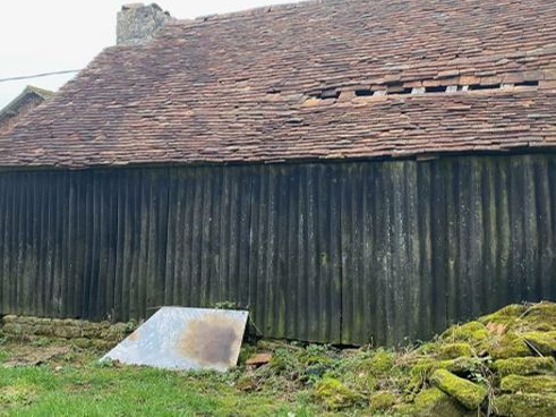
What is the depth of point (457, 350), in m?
5.348
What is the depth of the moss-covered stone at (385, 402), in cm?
524.6
